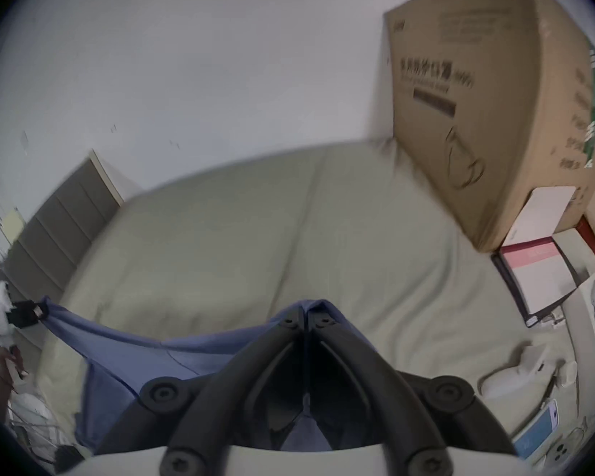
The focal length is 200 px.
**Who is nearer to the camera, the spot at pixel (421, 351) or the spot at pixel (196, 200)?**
The spot at pixel (421, 351) is closer.

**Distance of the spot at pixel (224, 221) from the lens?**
The depth is 20 inches.

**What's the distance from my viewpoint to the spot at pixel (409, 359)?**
It's roughly 9 inches from the lens.

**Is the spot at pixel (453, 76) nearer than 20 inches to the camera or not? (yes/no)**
yes

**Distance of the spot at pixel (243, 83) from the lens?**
Around 23 inches.

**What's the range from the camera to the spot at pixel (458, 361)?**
Estimated at 8 inches.

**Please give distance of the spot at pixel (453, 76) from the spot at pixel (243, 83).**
Approximately 26 inches.

